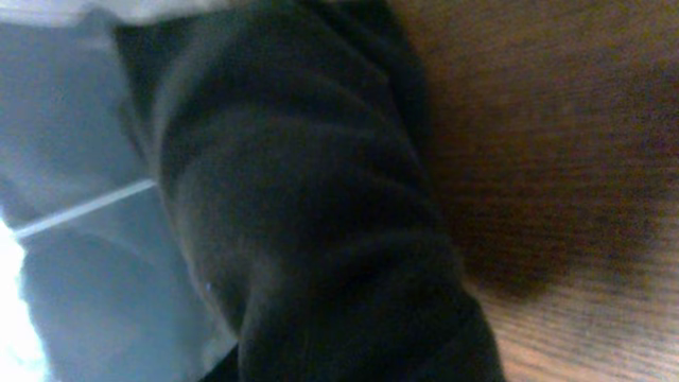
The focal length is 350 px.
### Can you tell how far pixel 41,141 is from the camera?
About 23 centimeters

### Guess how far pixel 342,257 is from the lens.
About 9 centimeters

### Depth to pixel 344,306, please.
About 8 centimeters

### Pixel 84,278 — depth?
About 26 centimeters

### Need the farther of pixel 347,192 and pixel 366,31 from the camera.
Pixel 366,31

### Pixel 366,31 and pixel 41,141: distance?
About 23 centimeters

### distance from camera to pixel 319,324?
About 8 centimeters

